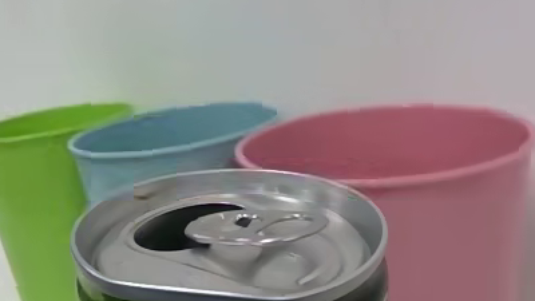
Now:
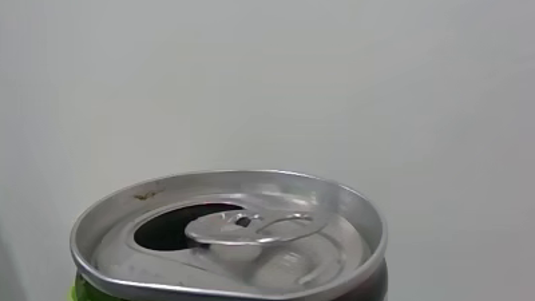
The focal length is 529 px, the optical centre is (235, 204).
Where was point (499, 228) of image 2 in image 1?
out of view
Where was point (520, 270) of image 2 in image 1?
[339, 26]
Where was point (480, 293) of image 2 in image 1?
[315, 56]
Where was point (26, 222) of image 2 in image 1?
out of view
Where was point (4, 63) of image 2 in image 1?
out of view
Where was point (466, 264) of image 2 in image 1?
[302, 36]
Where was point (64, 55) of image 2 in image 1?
out of view
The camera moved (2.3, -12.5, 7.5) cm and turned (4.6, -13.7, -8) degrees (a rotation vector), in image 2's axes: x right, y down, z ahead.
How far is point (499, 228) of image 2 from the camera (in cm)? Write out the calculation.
In image 1: out of view, so can't triangulate
Depth ≈ 31.0 cm
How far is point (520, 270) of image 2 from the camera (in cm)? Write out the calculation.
In image 1: (339, 26)
Lens distortion: small
Corrected for the turn = (339, 26) rotated by (-4.6, 13.7, 8) degrees = (498, 85)
Disparity in y = 85 − 270 = -185 px
Pixels from centre = 85 − 204 = -119 px
Depth = (focal length × move down − pixels from centre × move ahead) ÷ disparity = (529 × (-12.5) − (-119) × 7.5) ÷ (-185) = (-6612.5 − (-892.5)) ÷ (-185) = -5720 ÷ (-185) = 30.9 cm
